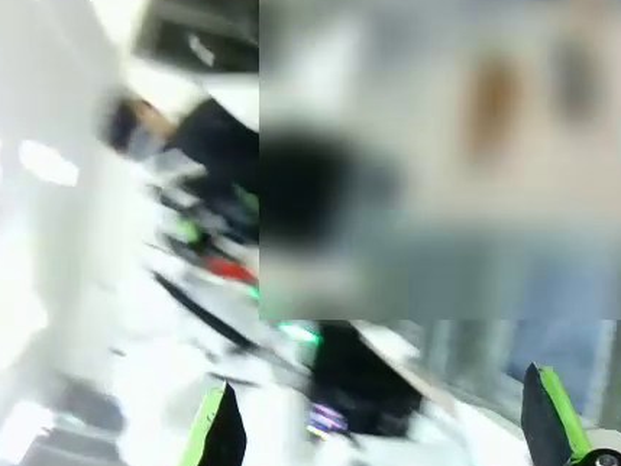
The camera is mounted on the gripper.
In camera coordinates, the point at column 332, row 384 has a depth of 2050 mm.
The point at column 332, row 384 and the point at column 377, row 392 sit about 192 mm from each other.
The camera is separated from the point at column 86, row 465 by 3864 mm.
